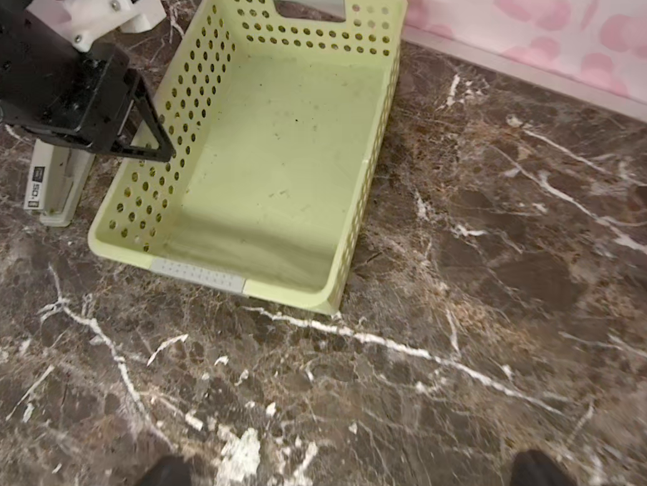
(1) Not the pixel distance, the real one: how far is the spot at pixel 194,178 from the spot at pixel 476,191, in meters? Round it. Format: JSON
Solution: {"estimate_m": 0.29}
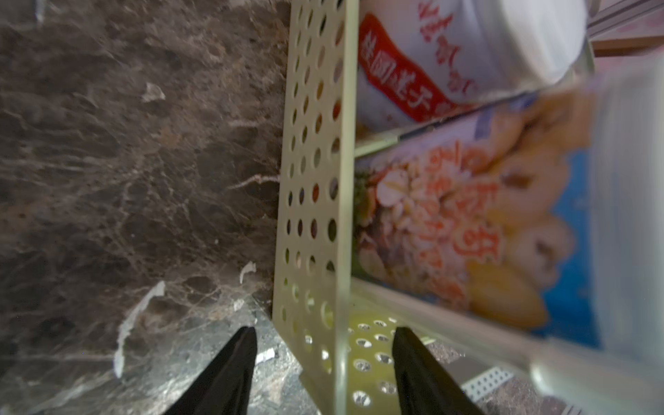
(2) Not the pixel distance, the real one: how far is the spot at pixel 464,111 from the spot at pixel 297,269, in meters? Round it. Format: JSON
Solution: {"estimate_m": 0.10}
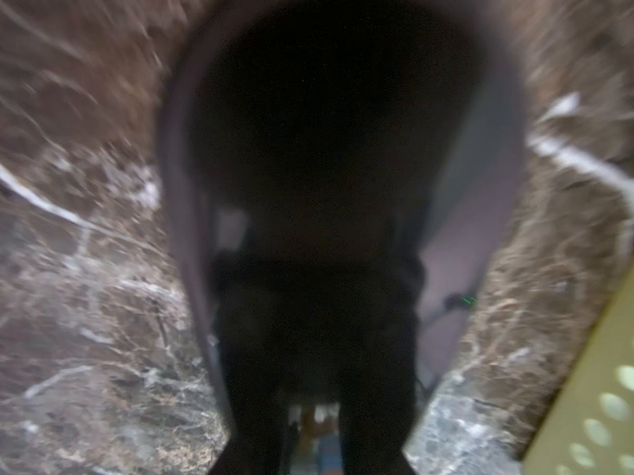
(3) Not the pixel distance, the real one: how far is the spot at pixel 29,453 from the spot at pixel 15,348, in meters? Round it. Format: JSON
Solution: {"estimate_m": 0.07}
